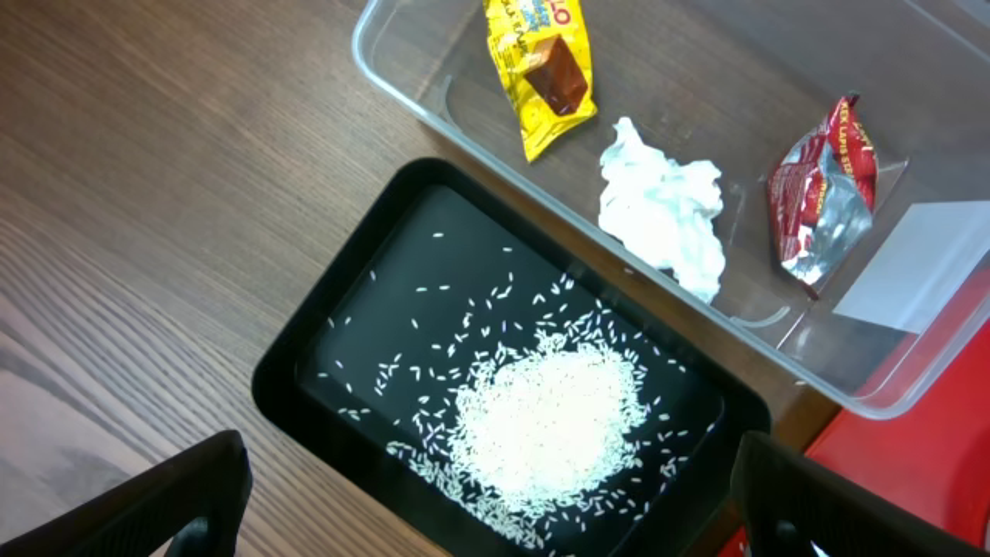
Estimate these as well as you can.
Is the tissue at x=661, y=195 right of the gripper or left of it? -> Right.
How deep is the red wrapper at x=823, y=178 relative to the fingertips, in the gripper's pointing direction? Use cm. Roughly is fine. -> Approx. 20 cm.
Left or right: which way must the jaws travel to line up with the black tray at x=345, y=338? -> Left.
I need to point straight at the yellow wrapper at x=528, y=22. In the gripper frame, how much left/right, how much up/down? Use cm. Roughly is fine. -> 2 cm right; 8 cm up.
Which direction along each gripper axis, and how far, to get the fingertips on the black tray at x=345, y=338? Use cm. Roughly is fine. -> 10 cm left; 11 cm down; 21 cm forward.
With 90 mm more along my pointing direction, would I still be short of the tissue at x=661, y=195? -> Yes.
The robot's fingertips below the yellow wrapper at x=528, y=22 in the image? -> Yes.
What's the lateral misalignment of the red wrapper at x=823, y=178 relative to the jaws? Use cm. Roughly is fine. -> 18 cm right.
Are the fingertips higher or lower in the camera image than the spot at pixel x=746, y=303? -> Lower.
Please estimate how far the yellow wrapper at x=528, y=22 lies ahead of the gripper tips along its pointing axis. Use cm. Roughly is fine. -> Approx. 23 cm.
